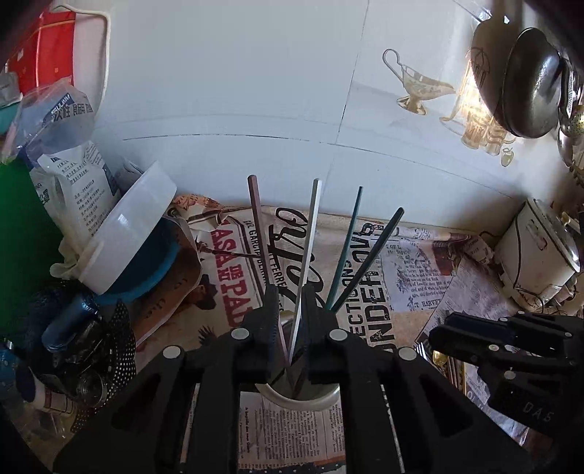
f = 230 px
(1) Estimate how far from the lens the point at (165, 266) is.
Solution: 253 millimeters
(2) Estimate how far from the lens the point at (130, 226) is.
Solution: 171 millimeters
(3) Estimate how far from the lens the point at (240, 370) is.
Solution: 65 millimeters
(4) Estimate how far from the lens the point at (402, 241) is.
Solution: 428 millimeters
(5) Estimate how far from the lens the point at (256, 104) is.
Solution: 249 millimeters
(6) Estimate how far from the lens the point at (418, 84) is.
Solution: 221 millimeters
